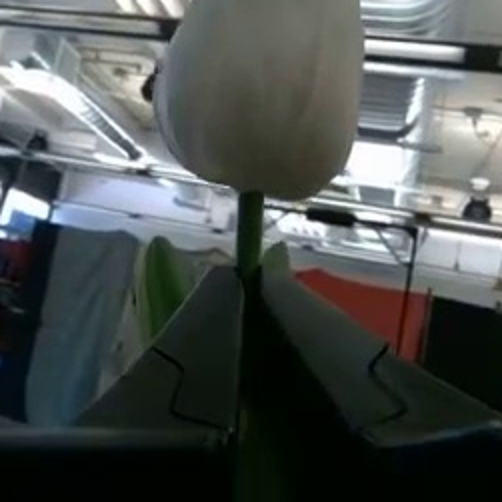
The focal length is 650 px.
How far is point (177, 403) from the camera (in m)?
0.062
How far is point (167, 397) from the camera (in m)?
0.063
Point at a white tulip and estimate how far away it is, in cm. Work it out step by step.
Position in the image: (265, 61)
Endpoints: (179, 30), (361, 66)
Apparent size = sqrt((361 - 179)^2 + (66 - 30)^2) = 186 px
Actual size: about 3.0 cm
Depth = focal length * actual size / apparent size = 650 * 3.0 / 186 = 10.5 cm
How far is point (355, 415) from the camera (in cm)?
6.1
